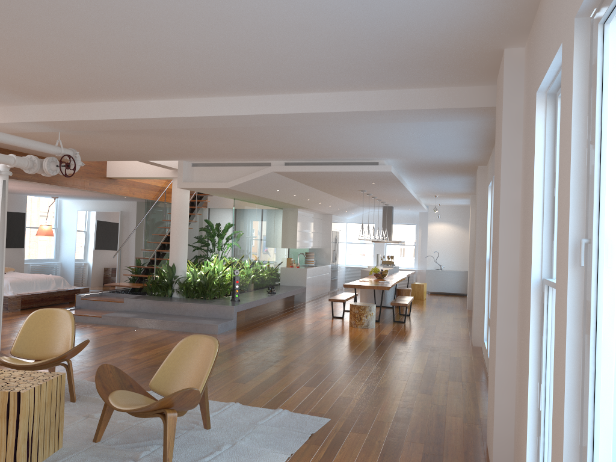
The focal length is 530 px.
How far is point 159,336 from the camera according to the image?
25.9 feet

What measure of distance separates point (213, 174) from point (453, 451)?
232 inches

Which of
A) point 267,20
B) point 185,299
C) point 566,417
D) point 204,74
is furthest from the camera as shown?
point 185,299

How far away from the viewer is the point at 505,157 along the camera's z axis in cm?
347

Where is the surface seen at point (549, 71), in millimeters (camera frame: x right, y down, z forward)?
(1137, -749, 2512)

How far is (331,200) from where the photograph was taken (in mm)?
12584

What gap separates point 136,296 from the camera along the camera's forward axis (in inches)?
379

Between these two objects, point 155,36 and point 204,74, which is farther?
point 204,74

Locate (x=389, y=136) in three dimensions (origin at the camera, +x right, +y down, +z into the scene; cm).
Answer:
(92, -107, 603)

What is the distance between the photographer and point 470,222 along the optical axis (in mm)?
12568

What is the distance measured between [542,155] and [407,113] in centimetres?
193

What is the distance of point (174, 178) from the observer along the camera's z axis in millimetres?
9874

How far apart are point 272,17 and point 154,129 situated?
3.37m

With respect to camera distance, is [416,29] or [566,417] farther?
[416,29]

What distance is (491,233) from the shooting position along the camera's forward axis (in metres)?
6.47

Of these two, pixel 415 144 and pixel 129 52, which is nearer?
pixel 129 52

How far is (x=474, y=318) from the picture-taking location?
315 inches

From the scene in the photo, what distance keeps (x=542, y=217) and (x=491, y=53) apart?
53.4 inches

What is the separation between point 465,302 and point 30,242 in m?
11.3

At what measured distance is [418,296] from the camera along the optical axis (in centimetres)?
1430

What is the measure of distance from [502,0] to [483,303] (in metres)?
5.58

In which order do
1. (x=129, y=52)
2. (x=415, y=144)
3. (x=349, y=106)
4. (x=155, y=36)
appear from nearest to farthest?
(x=155, y=36) → (x=129, y=52) → (x=349, y=106) → (x=415, y=144)

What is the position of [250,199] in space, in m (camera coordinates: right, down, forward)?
(-1.13, -0.62, 10.53)
